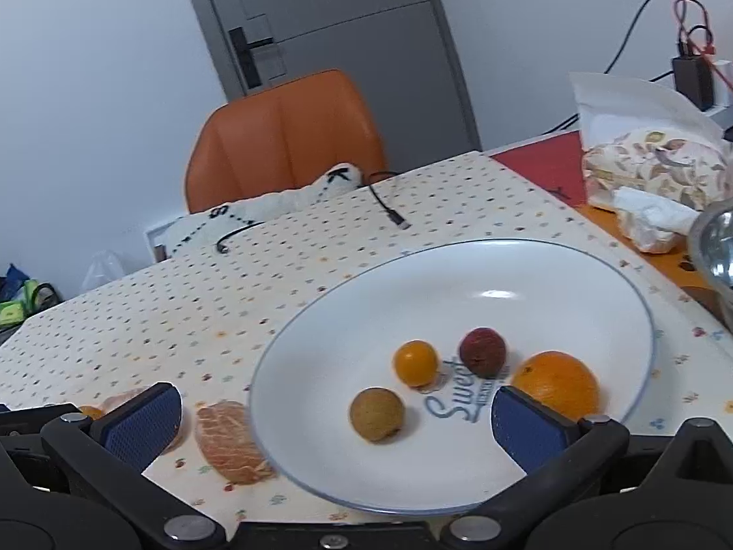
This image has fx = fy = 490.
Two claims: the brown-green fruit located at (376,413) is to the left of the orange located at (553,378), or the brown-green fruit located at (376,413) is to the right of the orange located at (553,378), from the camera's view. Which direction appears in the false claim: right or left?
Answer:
right
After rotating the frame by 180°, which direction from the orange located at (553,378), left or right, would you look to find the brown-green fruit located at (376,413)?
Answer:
right
